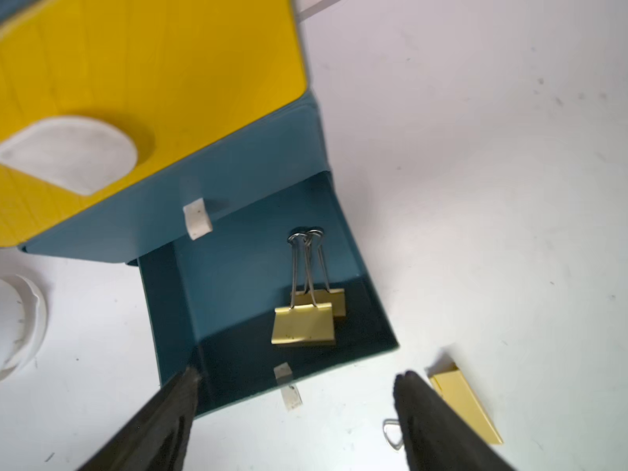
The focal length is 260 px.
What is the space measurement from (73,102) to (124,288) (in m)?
0.271

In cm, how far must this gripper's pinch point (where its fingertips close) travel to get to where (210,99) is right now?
10.7

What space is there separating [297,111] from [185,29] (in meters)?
0.060

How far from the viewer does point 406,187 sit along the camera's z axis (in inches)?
10.52

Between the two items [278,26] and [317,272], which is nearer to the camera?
[278,26]

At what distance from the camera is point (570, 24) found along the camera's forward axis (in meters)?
0.275

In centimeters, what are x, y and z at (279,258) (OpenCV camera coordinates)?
(-3.6, 2.2, 26.7)

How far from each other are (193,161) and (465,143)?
0.253 meters

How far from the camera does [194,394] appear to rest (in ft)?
0.310

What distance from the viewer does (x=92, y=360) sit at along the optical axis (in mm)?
280

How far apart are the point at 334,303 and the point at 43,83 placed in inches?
8.69

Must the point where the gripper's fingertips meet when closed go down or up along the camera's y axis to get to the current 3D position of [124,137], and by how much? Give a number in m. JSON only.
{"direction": "up", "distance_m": 0.085}

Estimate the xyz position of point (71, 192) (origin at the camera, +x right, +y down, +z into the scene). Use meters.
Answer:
(-0.114, -0.019, 0.114)

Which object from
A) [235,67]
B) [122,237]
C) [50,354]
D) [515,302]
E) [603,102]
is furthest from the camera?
[50,354]

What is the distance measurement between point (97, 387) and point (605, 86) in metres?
0.574

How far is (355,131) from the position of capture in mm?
287

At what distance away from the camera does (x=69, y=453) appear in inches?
10.36

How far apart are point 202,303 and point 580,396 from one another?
325 millimetres

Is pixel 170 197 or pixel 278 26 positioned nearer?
pixel 278 26

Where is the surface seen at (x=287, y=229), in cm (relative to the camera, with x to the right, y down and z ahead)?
(-2.8, -0.6, 27.1)

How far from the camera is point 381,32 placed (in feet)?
1.003

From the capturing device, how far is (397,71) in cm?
29.3

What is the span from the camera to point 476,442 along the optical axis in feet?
0.214

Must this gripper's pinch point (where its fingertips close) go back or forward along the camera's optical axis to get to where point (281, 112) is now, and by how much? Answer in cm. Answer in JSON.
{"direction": "forward", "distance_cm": 3.1}

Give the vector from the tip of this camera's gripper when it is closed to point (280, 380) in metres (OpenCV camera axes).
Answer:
(-0.021, 0.058, 0.116)

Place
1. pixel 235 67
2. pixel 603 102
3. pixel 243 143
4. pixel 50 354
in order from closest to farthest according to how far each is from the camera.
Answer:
pixel 235 67, pixel 243 143, pixel 603 102, pixel 50 354

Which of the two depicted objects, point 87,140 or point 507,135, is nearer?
point 87,140
